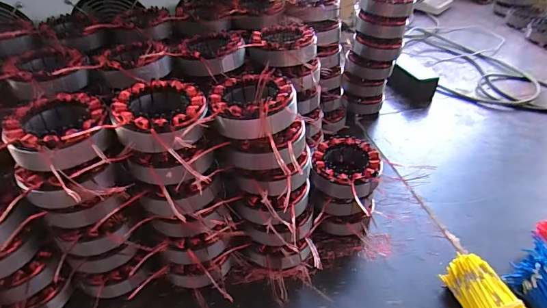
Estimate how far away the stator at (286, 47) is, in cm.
51.1
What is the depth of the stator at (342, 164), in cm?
48.6
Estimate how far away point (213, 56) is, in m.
0.480
